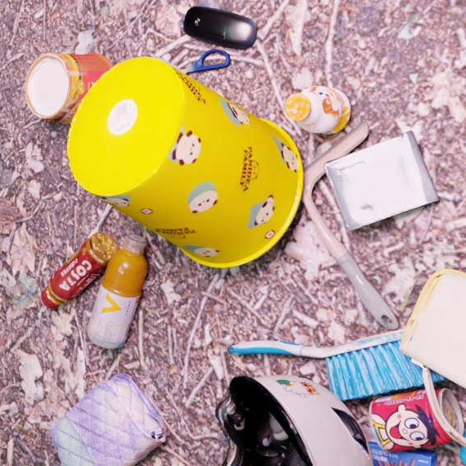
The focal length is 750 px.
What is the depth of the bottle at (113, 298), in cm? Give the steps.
Edge pixels: (137, 235), (102, 347)
Physical size ≈ 19.1 cm
Apparent size = √((137 - 102)² + (347 - 235)²) = 117 px
Depth = focal length · physical size / apparent size = 750 · 19.1 / 117 = 122.4 cm
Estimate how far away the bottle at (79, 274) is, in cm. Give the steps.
Edge pixels: (112, 236), (46, 306)
Physical size ≈ 16.4 cm
Apparent size = √((112 - 46)² + (306 - 236)²) = 96 px
Depth = focal length · physical size / apparent size = 750 · 16.4 / 96 = 128.1 cm
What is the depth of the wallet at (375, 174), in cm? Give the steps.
Edge pixels: (335, 199), (425, 165)
Physical size ≈ 12.4 cm
Apparent size = √((425 - 335)² + (199 - 165)²) = 96 px
Depth = focal length · physical size / apparent size = 750 · 12.4 / 96 = 96.9 cm
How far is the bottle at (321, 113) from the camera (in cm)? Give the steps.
Edge pixels: (284, 110), (351, 110)
Physical size ≈ 8.9 cm
Apparent size = 351 - 284 = 67 px
Depth = focal length · physical size / apparent size = 750 · 8.9 / 67 = 99.6 cm
